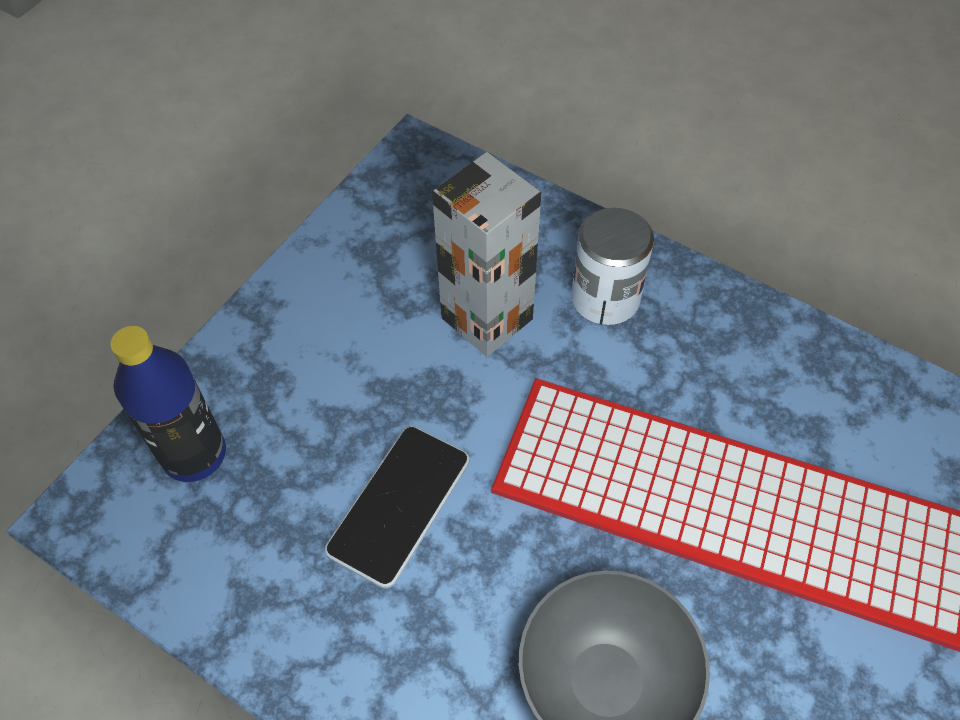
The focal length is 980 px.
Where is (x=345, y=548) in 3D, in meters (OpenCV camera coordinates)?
(-0.124, 0.173, 0.901)

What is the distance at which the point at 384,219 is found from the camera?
1.117 meters

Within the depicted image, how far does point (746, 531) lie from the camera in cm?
90.1

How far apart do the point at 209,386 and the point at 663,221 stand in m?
1.156

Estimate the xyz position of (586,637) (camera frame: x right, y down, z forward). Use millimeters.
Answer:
(93, 243, 859)

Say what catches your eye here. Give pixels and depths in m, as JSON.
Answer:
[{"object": "can", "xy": [611, 265], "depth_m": 0.947}, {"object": "box", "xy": [486, 251], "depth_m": 0.867}]

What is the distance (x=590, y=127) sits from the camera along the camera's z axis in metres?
2.056

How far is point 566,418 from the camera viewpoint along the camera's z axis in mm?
961

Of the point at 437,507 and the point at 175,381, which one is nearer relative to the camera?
the point at 175,381

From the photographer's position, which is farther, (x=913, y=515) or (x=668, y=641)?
(x=913, y=515)

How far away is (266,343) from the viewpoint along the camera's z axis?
1.030 m

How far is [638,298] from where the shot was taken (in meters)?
1.018

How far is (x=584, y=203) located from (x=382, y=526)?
1.478 feet

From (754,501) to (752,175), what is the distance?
47.85 inches

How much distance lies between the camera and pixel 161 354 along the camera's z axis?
2.696ft

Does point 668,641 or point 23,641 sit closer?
point 668,641

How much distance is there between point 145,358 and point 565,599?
1.330 ft

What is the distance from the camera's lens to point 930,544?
0.892 meters
